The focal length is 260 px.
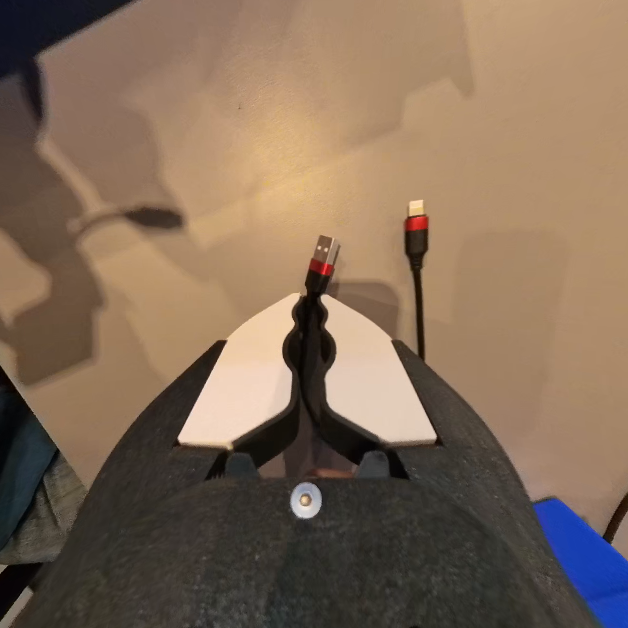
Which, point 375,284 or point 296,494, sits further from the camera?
point 375,284

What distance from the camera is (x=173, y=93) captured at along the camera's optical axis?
124mm

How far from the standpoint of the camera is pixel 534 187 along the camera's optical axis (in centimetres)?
13.1

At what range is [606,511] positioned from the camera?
178 mm

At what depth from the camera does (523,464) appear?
0.171 m

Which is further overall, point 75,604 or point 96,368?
point 96,368

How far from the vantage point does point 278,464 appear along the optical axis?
17.6cm

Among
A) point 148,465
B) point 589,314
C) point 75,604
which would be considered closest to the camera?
point 75,604

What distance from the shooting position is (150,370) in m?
0.161

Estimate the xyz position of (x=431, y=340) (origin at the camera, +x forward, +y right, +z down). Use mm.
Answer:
(152, 68, 16)

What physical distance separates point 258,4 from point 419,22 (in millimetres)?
71

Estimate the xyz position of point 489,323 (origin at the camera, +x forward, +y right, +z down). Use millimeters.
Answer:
(149, 99, 5)

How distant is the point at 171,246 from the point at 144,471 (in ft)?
0.386

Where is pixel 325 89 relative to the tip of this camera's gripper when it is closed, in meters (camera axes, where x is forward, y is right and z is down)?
(-0.021, 0.008, -0.096)

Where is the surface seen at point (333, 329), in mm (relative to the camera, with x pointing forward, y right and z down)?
(101, 7, 6)

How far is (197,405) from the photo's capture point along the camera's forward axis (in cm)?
7.2

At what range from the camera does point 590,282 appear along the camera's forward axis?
5.56 inches

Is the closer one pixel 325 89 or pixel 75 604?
pixel 75 604

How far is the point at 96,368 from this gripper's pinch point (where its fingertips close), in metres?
0.138

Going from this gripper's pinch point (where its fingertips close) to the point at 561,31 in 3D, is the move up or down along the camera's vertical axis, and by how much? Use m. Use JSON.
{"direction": "up", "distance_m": 0.115}

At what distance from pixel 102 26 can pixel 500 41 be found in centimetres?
17.8

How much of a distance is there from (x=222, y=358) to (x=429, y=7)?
0.170m

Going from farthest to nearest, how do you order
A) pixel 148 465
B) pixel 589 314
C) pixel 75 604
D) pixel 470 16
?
pixel 589 314 > pixel 470 16 > pixel 148 465 > pixel 75 604

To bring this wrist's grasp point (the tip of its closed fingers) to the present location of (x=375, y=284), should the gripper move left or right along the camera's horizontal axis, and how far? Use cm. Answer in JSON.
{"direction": "right", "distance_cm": 3.6}

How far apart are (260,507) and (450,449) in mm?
44

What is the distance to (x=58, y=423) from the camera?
17.1 centimetres

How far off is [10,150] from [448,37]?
215mm
